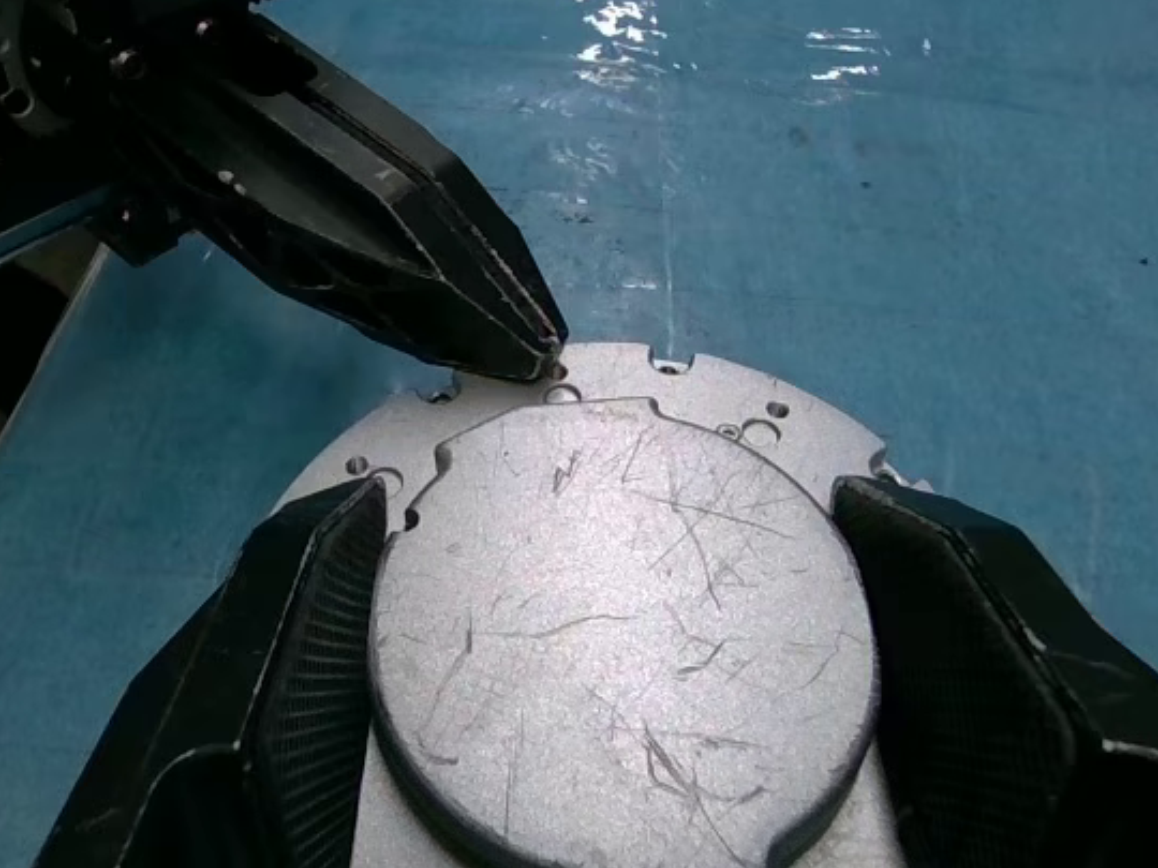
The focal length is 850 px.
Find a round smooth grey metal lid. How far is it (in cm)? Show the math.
Position in the image: (620, 637)
Endpoints: (393, 550), (851, 775)
Size in the image = sqrt((851 - 393)^2 + (775 - 550)^2) = 510 px
Physical size: about 4.9 cm
Depth = focal length * physical size / size in the image = 850 * 4.9 / 510 = 8.2 cm
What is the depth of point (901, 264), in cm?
21.0
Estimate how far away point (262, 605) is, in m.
0.072
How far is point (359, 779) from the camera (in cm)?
8.1
